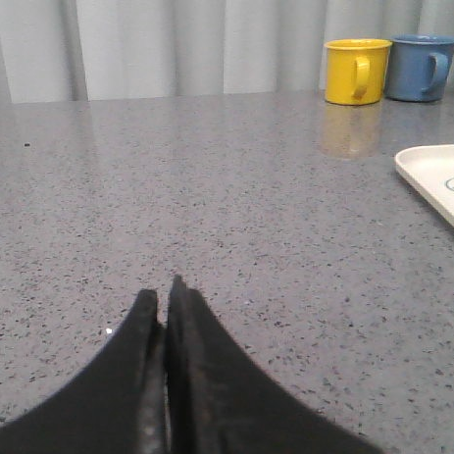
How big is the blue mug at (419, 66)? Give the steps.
True size ≈ 6.7 cm
Opposite edges: (389, 62), (448, 71)
Size in pixels = sqrt((448 - 389)^2 + (71 - 62)^2) = 60 px
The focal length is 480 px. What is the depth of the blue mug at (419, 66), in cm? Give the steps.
Depth = focal length * true size / size in pixels = 480 * 6.7 / 60 = 53.6 cm
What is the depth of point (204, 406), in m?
0.070
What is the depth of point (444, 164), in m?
0.394
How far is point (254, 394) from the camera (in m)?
0.072
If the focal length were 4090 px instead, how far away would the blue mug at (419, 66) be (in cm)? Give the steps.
Depth = focal length * true size / size in pixels = 4090 * 6.7 / 60 = 456.7 cm
